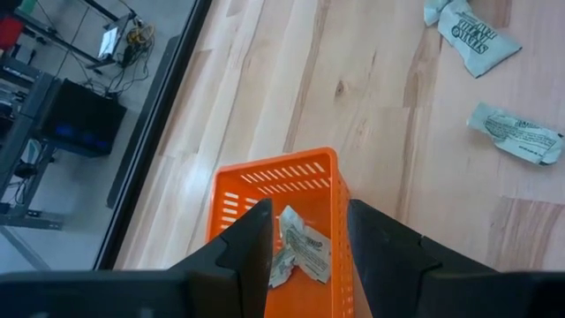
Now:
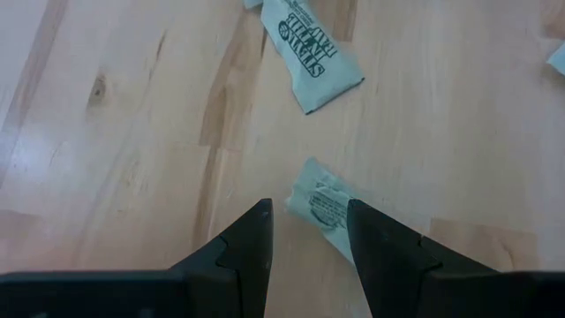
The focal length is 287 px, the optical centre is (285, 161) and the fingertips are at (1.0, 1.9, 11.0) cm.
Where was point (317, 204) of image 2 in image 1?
[489, 126]
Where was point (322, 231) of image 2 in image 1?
[494, 141]
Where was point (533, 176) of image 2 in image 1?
out of view
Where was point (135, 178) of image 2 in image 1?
[365, 129]
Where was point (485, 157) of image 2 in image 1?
out of view
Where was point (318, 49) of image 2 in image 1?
[482, 35]
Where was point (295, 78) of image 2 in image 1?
[465, 57]
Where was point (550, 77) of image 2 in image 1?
out of view
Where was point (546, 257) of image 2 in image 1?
out of view
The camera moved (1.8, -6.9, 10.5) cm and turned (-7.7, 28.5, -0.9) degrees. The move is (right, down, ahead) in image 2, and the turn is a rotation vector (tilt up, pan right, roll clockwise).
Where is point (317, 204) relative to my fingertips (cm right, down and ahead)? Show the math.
Match in image 1: (489, 126)
Lens distortion: small
Without the rotation = (489, 126) rotated by (7.7, -28.5, 0.9) degrees = (322, 97)
Parallax in y = 97 - 204 = -107 px
Pixels from centre = 97 - 161 = -64 px
Depth = (focal length * move down - pixels from centre * move ahead) / parallax = (287 * (-6.9) - (-64) * 10.5) / (-107) = (-1980.3 - (-672)) / (-107) = -1308.3 / (-107) = 12.2 cm
Right of the camera = (x - centre x) * depth / focal length = (317 - 285) * 12.2 / 287 = 1.4 cm
Down from the camera = (y - centre y) * depth / focal length = (204 - 161) * 12.2 / 287 = 1.8 cm
Offset = (right, down, depth) - fingertips = (1.4, 1.8, 12.2) - (1.0, 1.9, 11.0) = (0.4, -0.1, 1.2) cm
Between the fingers? maybe
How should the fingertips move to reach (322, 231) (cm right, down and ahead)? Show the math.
Match in image 1: (494, 141)
Lens distortion: small
Without the rotation = (494, 141) rotated by (7.7, -28.5, 0.9) degrees = (325, 110)
Parallax in y = 110 - 231 = -121 px
Pixels from centre = 110 - 161 = -51 px
Depth = (focal length * move down - pixels from centre * move ahead) / parallax = (287 * (-6.9) - (-51) * 10.5) / (-121) = (-1980.3 - (-535.5)) / (-121) = -1444.8 / (-121) = 11.9 cm
Right of the camera = (x - centre x) * depth / focal length = (322 - 285) * 11.9 / 287 = 1.5 cm
Down from the camera = (y - centre y) * depth / focal length = (231 - 161) * 11.9 / 287 = 2.9 cm
Offset = (right, down, depth) - fingertips = (1.5, 2.9, 11.9) - (1.0, 1.9, 11.0) = (0.5, 1.0, 0.9) cm
Between the fingers? maybe
